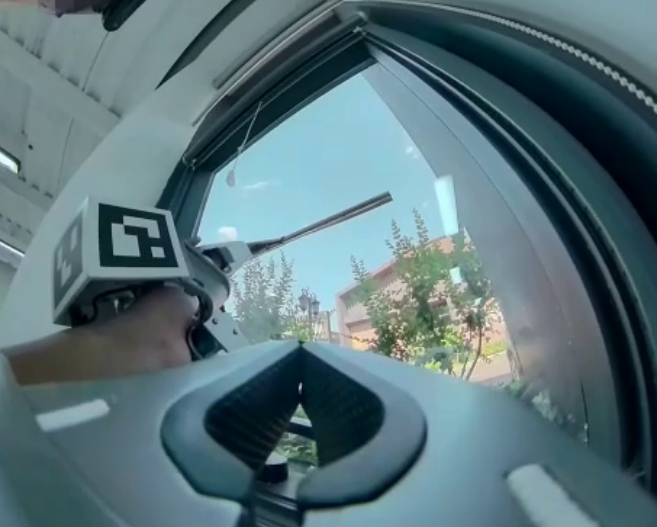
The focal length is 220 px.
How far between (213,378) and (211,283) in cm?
9.4

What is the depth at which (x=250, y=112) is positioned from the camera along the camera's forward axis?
476mm

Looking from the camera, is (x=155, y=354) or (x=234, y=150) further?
(x=234, y=150)

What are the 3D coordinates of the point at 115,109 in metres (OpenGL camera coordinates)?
(-1.657, 1.168, -0.990)

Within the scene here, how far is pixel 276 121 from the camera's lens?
0.533 meters

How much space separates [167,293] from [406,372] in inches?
5.71

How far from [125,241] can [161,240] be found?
0.026 metres

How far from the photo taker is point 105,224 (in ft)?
0.304

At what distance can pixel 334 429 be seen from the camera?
8.7cm

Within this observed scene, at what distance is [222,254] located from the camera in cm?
19.2

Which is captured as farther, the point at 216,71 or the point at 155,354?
the point at 216,71

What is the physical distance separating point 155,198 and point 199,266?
576mm

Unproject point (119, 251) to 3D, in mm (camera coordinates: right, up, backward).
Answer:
(-121, 3, -95)

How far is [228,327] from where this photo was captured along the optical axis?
6.59 inches

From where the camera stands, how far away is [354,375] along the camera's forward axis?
0.079m

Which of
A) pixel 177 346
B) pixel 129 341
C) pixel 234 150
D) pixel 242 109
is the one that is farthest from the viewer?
pixel 234 150

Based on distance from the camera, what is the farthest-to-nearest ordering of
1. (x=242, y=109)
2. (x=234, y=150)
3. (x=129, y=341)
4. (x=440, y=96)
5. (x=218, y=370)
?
(x=234, y=150)
(x=242, y=109)
(x=440, y=96)
(x=129, y=341)
(x=218, y=370)

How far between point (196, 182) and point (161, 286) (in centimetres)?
63.7

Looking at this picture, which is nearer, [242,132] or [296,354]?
[296,354]

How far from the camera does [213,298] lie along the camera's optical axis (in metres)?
0.146

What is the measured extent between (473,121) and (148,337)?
0.311 meters

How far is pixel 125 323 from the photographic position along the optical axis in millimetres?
102

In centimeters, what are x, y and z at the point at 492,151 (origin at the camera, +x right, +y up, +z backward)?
(14.8, 9.3, -15.7)
